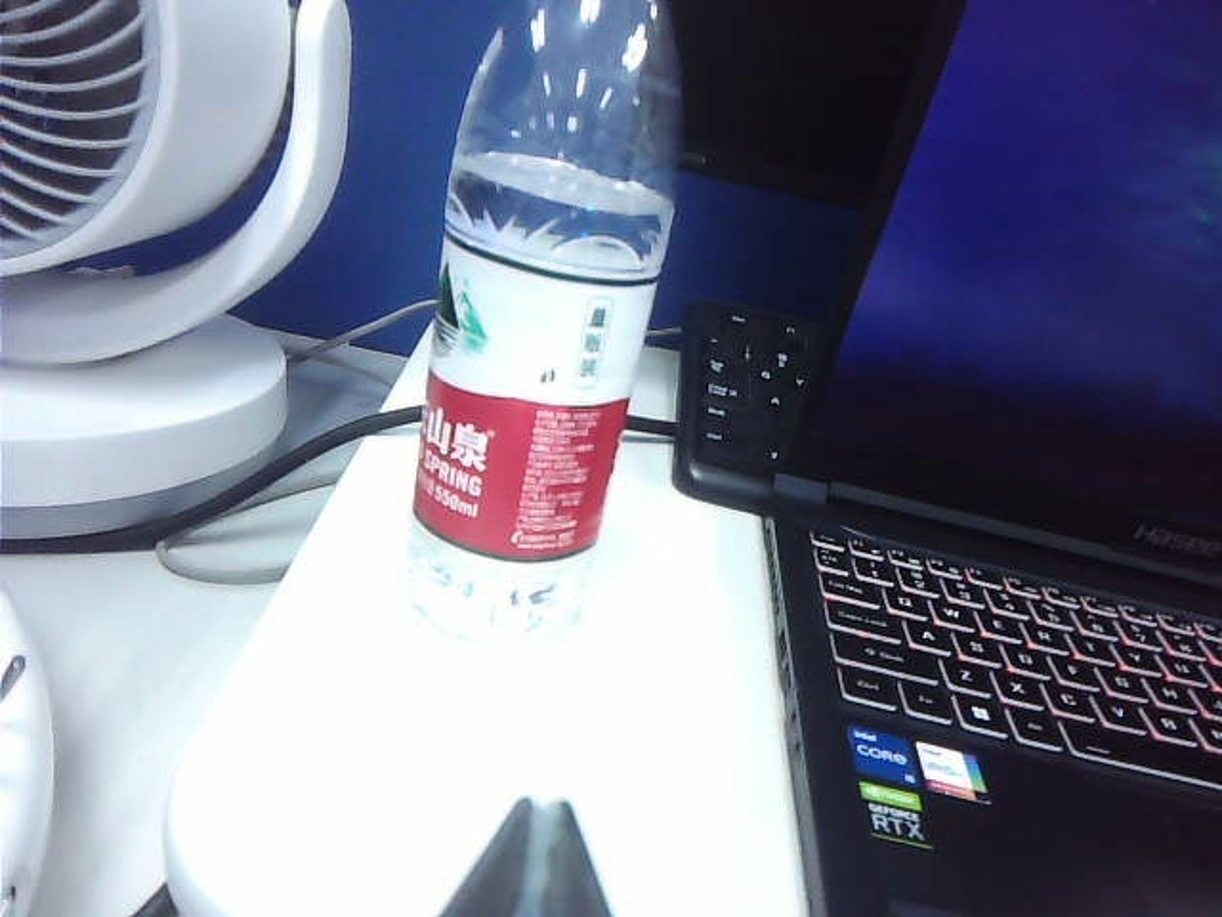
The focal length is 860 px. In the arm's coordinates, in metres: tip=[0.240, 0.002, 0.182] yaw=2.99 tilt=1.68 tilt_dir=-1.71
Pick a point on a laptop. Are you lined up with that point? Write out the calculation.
Laptop: pixel (974, 449)
Spot straight below the gripper: below the picture
Offset right in the picture ≈ 0.168 m
Offset up in the picture ≈ 0.272 m
Picture right, in the arm's axes = (cos(yaw), sin(yaw)) = (cos(2.99), sin(2.99)) = (-0.989, 0.151)
Picture up, in the arm's axes = (-sin(yaw), cos(yaw)) = (-0.151, -0.989)
Move = offset right × picture right + offset up × picture up = 0.168 × (-0.989, 0.151) + 0.272 × (-0.151, -0.989) = (-0.207, -0.244) m
New position = tip + move = (0.240, 0.002) + (-0.207, -0.244) = (0.033, -0.242) m
Distance to move = √((-0.207)² + (-0.244)²) = 0.320 m
Lined up (within 0.02 m)? 0.320 ≥ 0.02, so no
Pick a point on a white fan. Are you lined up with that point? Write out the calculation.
White fan: pixel (142, 106)
Spot straight below the gripper: below the picture
Offset right in the picture ≈ -0.167 m
Offset up in the picture ≈ 0.248 m
Picture right, in the arm's axes = (cos(yaw), sin(yaw)) = (cos(2.99), sin(2.99)) = (-0.989, 0.151)
Picture up, in the arm's axes = (-sin(yaw), cos(yaw)) = (-0.151, -0.989)
Move = offset right × picture right + offset up × picture up = -0.167 × (-0.989, 0.151) + 0.248 × (-0.151, -0.989) = (0.128, -0.270) m
New position = tip + move = (0.240, 0.002) + (0.128, -0.270) = (0.368, -0.268) m
Distance to move = √(0.128² + (-0.270)²) = 0.299 m
Lined up (within 0.02 m)? 0.299 ≥ 0.02, so no
